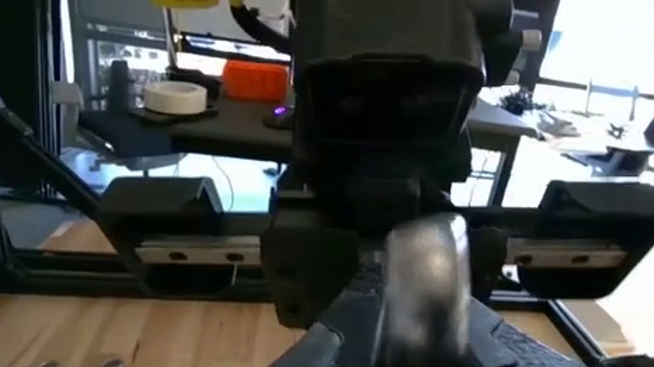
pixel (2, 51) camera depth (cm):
217
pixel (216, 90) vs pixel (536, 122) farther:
pixel (536, 122)
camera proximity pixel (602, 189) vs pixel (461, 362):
pixel (461, 362)
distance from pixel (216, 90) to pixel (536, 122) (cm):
165
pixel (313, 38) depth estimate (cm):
12
